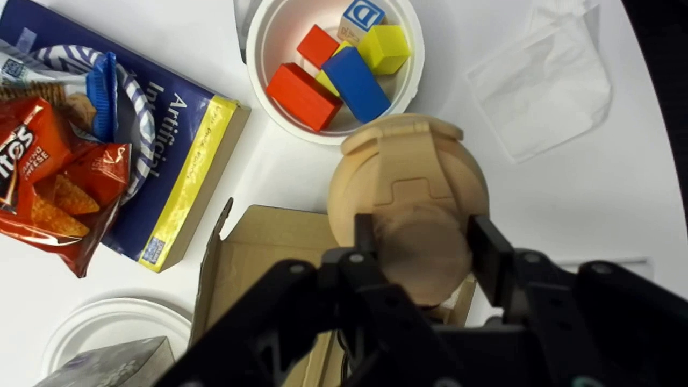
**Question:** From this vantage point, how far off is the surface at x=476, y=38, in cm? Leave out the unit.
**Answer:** 38.3

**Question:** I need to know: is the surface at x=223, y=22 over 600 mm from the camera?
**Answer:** no

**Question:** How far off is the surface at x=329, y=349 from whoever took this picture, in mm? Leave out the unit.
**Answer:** 407

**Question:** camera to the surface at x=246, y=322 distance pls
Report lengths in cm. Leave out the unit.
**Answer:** 9.5

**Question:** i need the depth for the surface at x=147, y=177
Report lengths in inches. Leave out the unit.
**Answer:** 14.9

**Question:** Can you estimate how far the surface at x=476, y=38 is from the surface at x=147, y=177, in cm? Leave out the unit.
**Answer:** 34.5

